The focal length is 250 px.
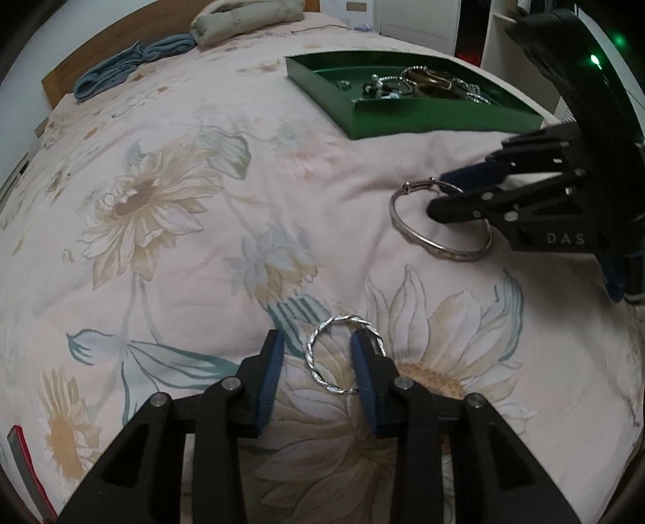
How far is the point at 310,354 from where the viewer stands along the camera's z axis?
9.2cm

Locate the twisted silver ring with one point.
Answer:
(343, 355)

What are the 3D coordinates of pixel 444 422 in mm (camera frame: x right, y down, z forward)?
(41, 49, 62)

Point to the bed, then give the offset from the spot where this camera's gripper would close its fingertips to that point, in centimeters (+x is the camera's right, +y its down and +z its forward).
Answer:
(161, 250), offset (-8.8, -4.7, -1.2)

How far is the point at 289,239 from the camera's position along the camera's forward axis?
0.396 ft

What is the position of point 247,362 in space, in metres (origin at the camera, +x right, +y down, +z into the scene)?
(-0.026, 0.033, 0.084)

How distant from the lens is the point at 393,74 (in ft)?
0.892

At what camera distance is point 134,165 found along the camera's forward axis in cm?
17.2

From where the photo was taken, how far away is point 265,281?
10.9 cm

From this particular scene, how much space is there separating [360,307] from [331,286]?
0.016 metres

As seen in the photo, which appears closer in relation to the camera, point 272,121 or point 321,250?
point 321,250

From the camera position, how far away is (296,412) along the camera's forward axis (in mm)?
81

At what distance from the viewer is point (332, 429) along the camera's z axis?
7.7 cm

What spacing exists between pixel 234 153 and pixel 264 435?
0.572ft

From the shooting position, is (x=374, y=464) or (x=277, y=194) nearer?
(x=374, y=464)

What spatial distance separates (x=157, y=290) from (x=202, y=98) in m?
0.288

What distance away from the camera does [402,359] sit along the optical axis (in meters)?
0.089

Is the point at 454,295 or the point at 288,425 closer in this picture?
the point at 288,425

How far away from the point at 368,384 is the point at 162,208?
0.156m
